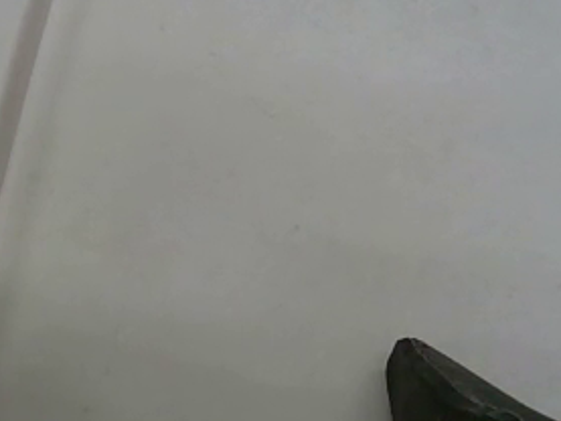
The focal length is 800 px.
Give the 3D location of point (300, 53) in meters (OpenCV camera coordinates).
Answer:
(0.004, -0.033, 0.172)

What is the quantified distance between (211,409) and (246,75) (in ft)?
0.23

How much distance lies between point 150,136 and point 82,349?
46mm

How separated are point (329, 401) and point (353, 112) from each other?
0.06 metres

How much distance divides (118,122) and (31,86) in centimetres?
2.1

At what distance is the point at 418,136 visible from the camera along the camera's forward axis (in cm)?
16.6

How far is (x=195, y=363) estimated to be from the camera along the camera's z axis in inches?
5.77

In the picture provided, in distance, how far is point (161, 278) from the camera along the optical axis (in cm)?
15.3

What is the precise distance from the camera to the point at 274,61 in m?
0.17

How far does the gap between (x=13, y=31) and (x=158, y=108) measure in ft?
0.11

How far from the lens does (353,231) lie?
159 millimetres

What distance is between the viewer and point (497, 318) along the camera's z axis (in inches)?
6.06

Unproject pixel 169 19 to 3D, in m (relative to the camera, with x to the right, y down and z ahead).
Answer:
(-0.024, -0.041, 0.173)

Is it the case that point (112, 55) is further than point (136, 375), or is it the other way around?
point (112, 55)

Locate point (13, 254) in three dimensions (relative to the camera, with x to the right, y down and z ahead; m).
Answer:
(-0.053, 0.009, 0.153)

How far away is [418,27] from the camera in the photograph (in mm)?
176

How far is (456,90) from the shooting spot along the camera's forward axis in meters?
0.17

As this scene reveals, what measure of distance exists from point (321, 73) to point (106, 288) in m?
0.06

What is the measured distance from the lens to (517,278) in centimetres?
15.7
